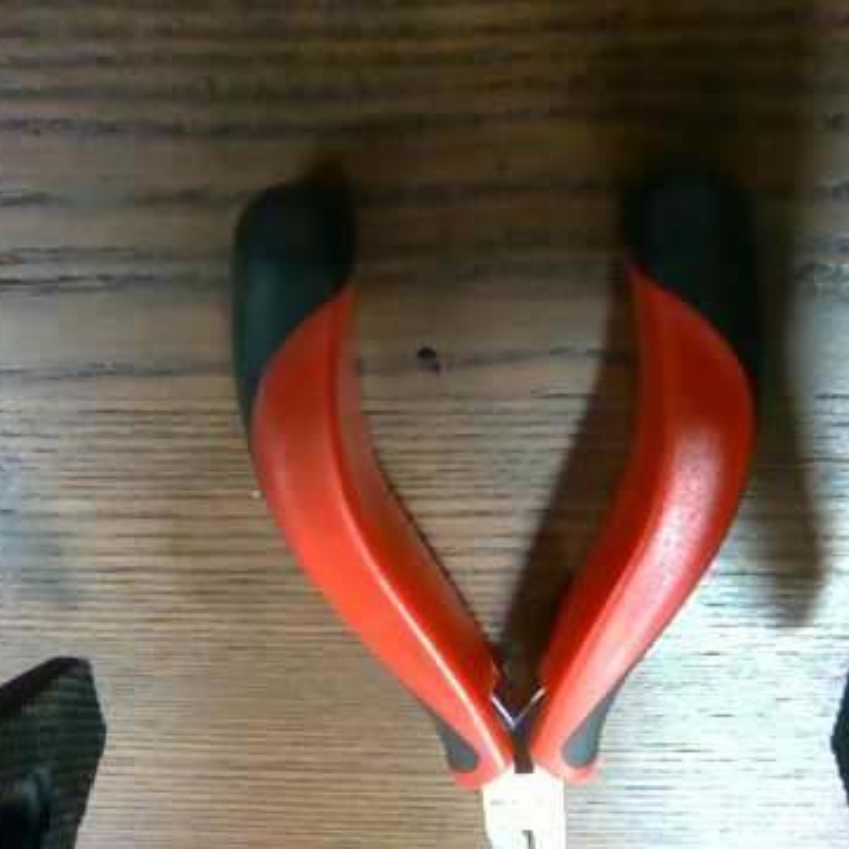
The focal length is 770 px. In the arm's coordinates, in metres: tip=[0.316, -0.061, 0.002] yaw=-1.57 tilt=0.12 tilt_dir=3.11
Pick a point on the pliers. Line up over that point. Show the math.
Pliers: pixel (687, 213)
Going straight down, the gripper lands at: (465, 701)
Error right in the picture ≈ 0.018 m
Error up in the picture ≈ 0.061 m
Picture right, in the arm's axes = (cos(yaw), sin(yaw)) = (cos(-1.57), sin(-1.57)) = (0.001, -1.000)
Picture up, in the arm's axes = (-sin(yaw), cos(yaw)) = (1.000, 0.001)
Move = error right × picture right + error up × picture up = 0.018 × (0.001, -1.000) + 0.061 × (1.000, 0.001) = (0.061, -0.018) m
Target = tip + move = (0.316, -0.061) + (0.061, -0.018) = (0.377, -0.079) m
Distance to move = √(0.061² + (-0.018)²) = 0.064 m
Lined up before moving (within 0.02 m)? 0.064 ≥ 0.02, so no
